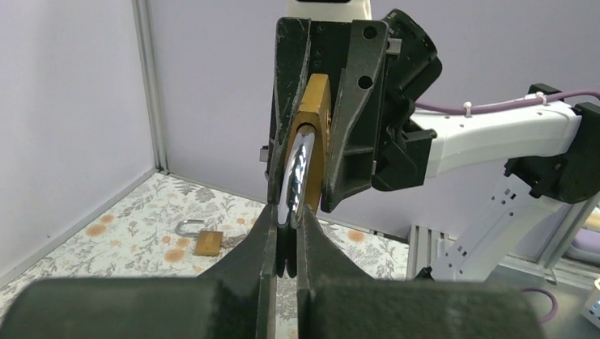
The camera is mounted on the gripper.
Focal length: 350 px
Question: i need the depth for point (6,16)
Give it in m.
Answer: About 0.558 m from the camera.

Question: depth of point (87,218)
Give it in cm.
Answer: Maybe 79.9 cm.

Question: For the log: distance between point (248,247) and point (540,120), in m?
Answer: Best guess: 0.391 m.

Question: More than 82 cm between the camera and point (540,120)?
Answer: no

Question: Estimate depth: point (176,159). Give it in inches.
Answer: It's 40.3 in away.

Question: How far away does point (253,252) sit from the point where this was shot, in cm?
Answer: Point (253,252) sits about 9.2 cm away.

